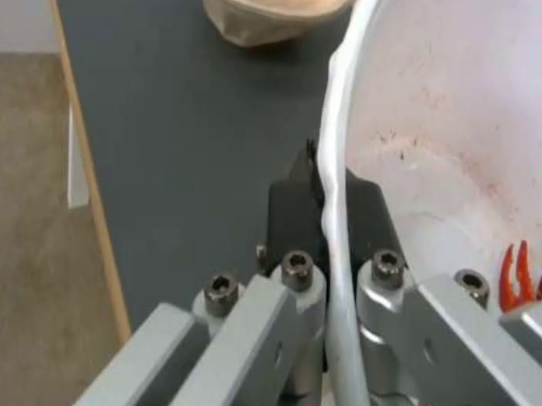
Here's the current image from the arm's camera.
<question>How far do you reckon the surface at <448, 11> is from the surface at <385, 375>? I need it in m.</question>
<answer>roughly 0.132 metres</answer>
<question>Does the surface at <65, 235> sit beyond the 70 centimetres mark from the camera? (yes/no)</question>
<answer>yes</answer>
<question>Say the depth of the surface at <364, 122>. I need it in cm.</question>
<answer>roughly 18.3 centimetres</answer>
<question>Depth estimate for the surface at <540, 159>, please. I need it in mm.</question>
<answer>roughly 194 millimetres</answer>
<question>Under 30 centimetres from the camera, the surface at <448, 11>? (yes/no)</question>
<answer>yes</answer>
